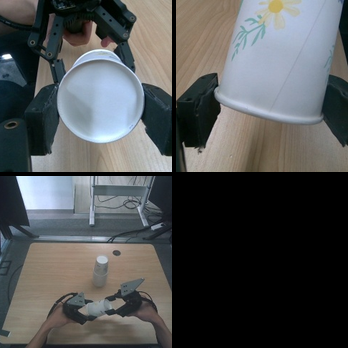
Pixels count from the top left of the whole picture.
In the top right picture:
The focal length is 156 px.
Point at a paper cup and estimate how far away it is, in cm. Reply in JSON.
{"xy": [279, 64], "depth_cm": 6.6}
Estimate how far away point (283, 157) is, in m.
0.15
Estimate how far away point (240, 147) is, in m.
0.15
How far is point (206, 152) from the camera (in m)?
0.15
